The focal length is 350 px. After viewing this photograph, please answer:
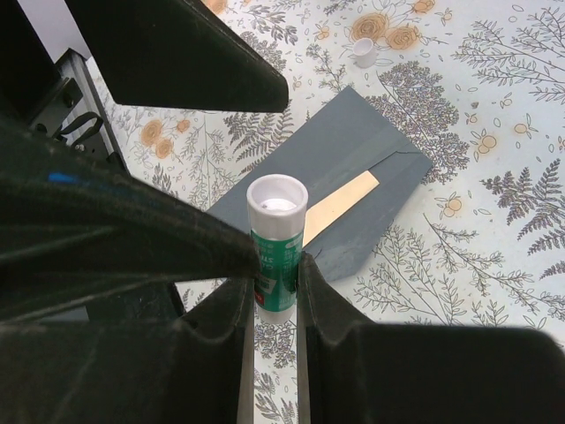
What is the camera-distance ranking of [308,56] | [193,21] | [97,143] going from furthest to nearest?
[97,143], [308,56], [193,21]

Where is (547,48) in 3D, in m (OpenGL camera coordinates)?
(0.219, 0.139, -0.284)

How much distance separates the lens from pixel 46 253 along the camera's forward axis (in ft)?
0.27

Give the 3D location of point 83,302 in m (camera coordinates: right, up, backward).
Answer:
(-0.053, -0.023, -0.091)

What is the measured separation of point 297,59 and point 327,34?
4.2cm

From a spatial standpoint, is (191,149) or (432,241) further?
(191,149)

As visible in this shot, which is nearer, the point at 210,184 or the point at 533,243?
the point at 533,243

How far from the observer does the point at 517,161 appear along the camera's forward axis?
0.27 metres

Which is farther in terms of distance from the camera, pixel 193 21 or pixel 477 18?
pixel 477 18

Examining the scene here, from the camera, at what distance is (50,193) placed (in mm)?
67

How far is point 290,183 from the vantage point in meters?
0.12

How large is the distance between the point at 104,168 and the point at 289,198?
0.189ft

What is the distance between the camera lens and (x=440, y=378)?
0.100 ft

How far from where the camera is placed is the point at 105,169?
2.87 inches

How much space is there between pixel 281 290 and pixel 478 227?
0.677 feet

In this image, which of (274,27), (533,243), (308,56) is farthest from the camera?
(274,27)

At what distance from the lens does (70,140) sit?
20.69 inches

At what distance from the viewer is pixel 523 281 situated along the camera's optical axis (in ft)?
0.81

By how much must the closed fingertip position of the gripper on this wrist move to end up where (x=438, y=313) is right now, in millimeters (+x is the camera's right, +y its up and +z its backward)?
(121, -56, -117)

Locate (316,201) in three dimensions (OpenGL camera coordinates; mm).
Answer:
(32, 13, -334)

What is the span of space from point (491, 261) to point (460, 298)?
0.119 feet

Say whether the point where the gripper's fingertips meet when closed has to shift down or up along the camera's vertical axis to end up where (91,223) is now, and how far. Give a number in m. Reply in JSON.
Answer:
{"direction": "up", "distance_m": 0.018}

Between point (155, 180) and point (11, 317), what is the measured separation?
374 millimetres

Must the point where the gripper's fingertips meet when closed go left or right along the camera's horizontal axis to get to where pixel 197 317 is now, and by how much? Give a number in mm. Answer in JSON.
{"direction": "left", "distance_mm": 19}

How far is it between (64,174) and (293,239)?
70mm

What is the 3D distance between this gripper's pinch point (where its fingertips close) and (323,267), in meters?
0.15

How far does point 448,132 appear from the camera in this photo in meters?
0.30
